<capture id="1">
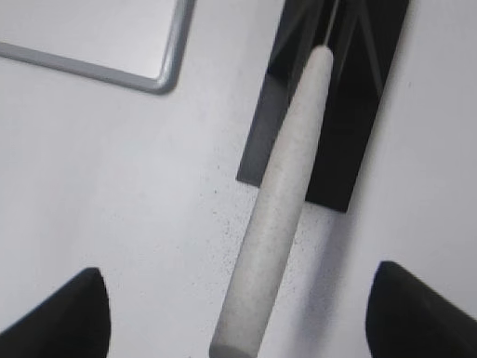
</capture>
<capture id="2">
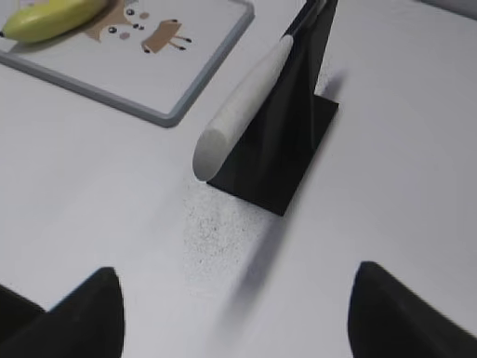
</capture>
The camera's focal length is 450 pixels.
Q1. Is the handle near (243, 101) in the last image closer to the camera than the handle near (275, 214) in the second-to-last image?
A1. No

